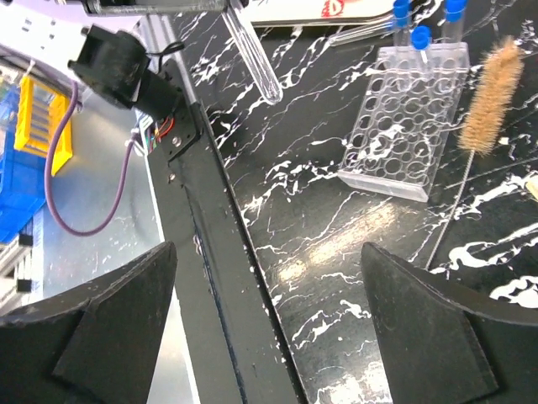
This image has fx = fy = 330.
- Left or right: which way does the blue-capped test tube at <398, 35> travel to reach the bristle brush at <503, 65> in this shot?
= right
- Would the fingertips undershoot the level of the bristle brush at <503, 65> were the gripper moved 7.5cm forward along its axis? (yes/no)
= Yes
